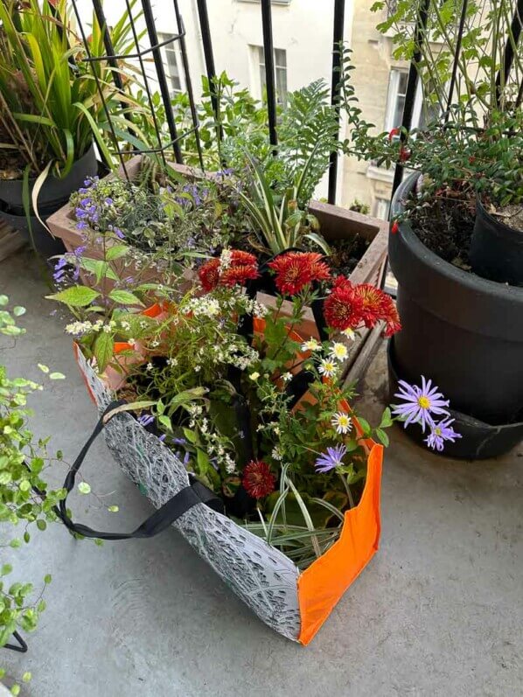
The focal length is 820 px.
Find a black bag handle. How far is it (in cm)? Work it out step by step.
Position in the image: (156, 517)
Edge pixels: (66, 478), (221, 512)
Apparent size = sqrt((221 - 66)**2 + (512 - 478)**2) = 159 px
Actual size ~ 16.1 cm
Distance from the camera = focal length * actual size / apparent size = 820 * 16.1 / 159 = 83.0 cm
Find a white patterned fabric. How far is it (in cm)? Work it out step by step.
Position in the image: (200, 521)
Edge pixels: (77, 351), (297, 637)
Apparent size = sqrt((297 - 77)**2 + (637 - 351)**2) = 361 px
Actual size ~ 38.5 cm
Distance from the camera = focal length * actual size / apparent size = 820 * 38.5 / 361 = 87.5 cm
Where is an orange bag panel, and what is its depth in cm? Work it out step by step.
Position in the image: (342, 554)
Edge pixels: (300, 642), (382, 446)
Apparent size = sqrt((382 - 300)**2 + (642 - 446)**2) = 212 px
Actual size ~ 22.4 cm
Distance from the camera = focal length * actual size / apparent size = 820 * 22.4 / 212 = 86.6 cm
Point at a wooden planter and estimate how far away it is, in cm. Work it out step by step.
Position in the image: (331, 232)
Edge pixels: (60, 208), (380, 279)
Apparent size = sqrt((380 - 60)**2 + (279 - 208)**2) = 328 px
Actual size ~ 46.0 cm
Distance from the camera = focal length * actual size / apparent size = 820 * 46.0 / 328 = 115.0 cm
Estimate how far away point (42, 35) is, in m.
1.15
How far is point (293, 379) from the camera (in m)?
0.91
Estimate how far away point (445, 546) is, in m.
1.02
